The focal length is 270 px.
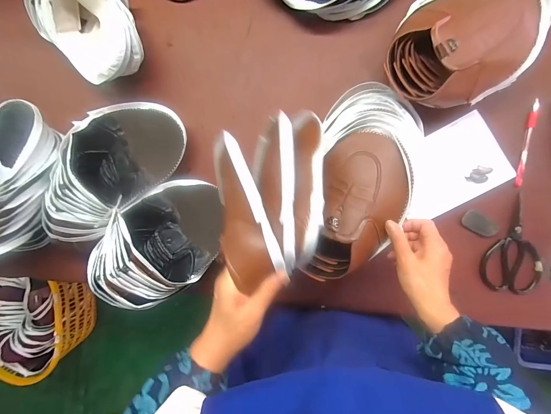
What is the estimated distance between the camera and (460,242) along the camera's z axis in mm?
575

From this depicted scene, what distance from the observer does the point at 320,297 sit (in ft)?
1.931

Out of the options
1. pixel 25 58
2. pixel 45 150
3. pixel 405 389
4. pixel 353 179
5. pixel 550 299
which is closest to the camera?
pixel 405 389

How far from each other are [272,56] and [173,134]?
274mm

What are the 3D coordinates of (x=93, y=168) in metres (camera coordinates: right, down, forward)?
(-0.407, -0.087, 0.612)

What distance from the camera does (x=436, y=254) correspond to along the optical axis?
1.214 feet

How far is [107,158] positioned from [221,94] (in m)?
0.292

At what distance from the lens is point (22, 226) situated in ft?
1.876

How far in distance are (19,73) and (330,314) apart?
997mm

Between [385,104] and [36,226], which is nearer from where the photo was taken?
[385,104]

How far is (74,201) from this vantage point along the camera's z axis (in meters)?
0.542

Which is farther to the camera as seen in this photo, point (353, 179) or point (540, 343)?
point (540, 343)

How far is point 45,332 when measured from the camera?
1.292m

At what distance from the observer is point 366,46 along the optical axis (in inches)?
22.55

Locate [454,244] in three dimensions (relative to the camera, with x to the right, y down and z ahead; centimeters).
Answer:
(37.9, 7.9, 58.3)

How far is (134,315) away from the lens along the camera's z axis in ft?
5.419

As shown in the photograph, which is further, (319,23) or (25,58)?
(25,58)

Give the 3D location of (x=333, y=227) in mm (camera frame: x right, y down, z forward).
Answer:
(89, 32, 421)

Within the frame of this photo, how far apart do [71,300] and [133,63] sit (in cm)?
131.4

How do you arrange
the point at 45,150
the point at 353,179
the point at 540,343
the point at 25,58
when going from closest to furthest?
the point at 353,179 < the point at 45,150 < the point at 25,58 < the point at 540,343

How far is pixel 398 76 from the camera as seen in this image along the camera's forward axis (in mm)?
483

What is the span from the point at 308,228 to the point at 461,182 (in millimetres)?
399

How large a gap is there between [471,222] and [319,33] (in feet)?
1.608
